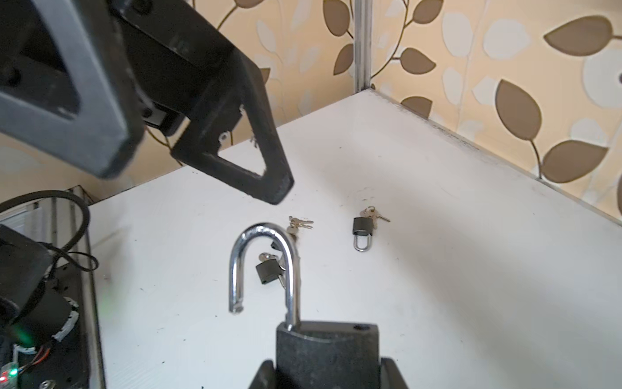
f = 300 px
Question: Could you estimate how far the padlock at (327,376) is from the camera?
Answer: I'd say 85 millimetres.

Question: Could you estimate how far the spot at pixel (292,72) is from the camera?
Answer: I'd say 771 millimetres.

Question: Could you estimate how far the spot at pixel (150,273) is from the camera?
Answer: I'd say 472 millimetres.

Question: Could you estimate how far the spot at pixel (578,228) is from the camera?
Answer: I'd say 438 millimetres.

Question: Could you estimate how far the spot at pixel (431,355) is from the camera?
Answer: I'd say 339 millimetres.

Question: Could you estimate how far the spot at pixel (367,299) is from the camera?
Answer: I'd say 399 millimetres.

